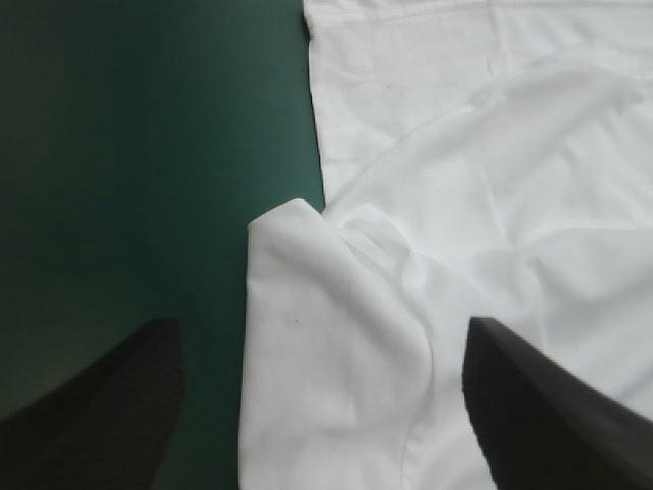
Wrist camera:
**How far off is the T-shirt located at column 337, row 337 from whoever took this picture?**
around 285 mm

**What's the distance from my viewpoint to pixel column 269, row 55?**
around 311 mm

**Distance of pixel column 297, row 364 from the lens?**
around 280 mm

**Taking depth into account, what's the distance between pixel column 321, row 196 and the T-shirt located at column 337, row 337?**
around 82 mm

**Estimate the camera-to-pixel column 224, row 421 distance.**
around 272 mm

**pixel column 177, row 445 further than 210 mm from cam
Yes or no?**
yes

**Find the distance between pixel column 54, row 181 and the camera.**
around 287 mm

